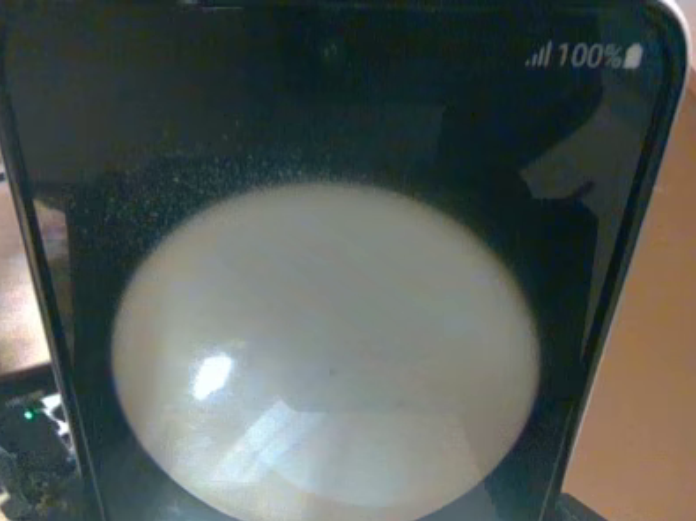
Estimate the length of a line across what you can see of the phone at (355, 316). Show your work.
Actual span ≈ 7.3 cm
Opposite edges: (44, 316), (612, 316)
Span in pixels = 612 − 44 = 568 px
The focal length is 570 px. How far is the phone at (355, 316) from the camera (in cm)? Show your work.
Depth = focal length × actual span ÷ span in pixels = 570 × 7.3 ÷ 568 = 7.3 cm
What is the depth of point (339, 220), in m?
0.069
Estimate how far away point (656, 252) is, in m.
0.809
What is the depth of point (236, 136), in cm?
6.5
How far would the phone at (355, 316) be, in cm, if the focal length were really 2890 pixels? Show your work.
Depth = focal length × actual span ÷ span in pixels = 2890 × 7.3 ÷ 568 = 37.1 cm
